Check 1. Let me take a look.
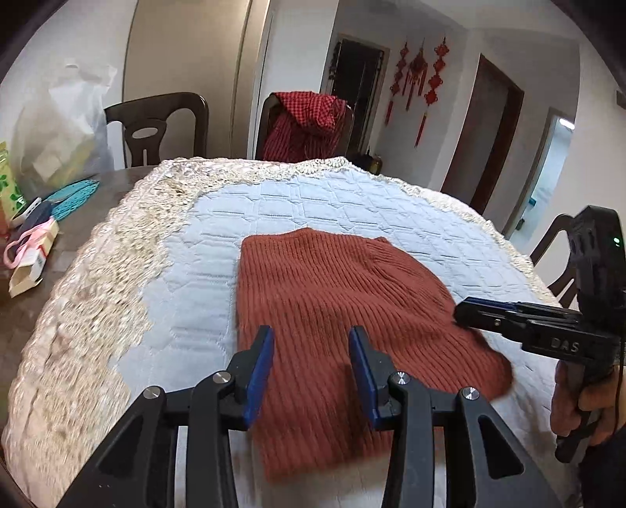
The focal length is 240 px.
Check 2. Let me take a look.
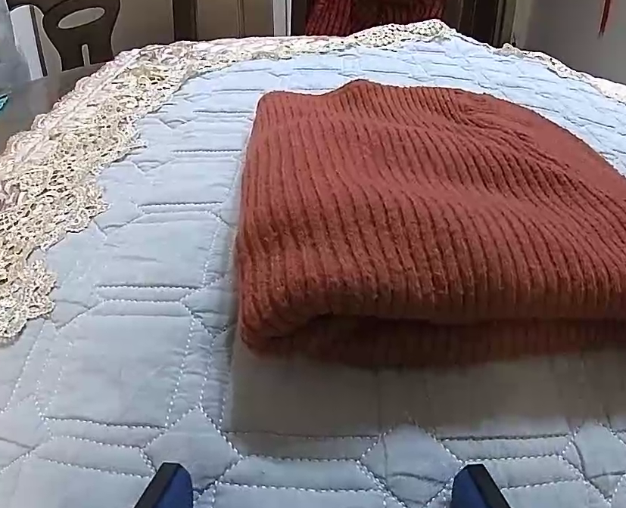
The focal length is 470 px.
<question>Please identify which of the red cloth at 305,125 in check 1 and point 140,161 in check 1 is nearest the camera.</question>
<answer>point 140,161 in check 1</answer>
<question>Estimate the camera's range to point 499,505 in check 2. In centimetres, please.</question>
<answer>8.4 cm</answer>
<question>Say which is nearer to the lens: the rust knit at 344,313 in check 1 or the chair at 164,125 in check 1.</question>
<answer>the rust knit</answer>
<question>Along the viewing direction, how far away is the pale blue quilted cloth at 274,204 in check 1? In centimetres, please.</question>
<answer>33.1 cm</answer>
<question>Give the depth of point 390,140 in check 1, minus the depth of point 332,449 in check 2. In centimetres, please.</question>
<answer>264.3 cm</answer>
